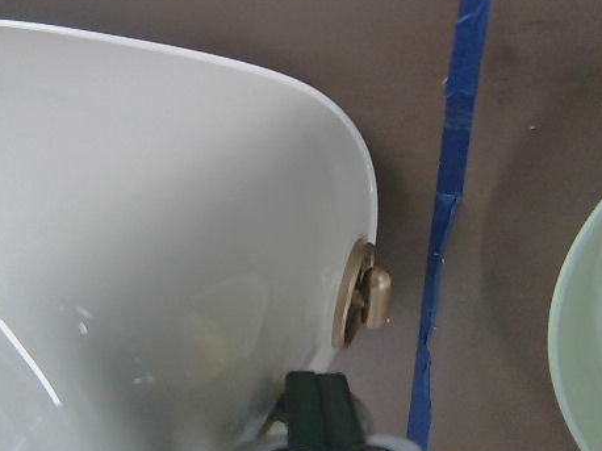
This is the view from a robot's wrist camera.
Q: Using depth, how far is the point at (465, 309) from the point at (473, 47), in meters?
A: The distance is about 0.106 meters.
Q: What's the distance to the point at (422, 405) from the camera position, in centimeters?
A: I'd estimate 28.3 centimeters.
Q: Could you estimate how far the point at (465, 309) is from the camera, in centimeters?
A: That's 25.5 centimeters.
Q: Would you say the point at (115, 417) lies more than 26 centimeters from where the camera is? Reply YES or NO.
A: NO
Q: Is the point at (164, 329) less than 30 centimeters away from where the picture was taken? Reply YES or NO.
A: YES
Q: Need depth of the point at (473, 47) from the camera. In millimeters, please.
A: 211 millimeters, roughly.
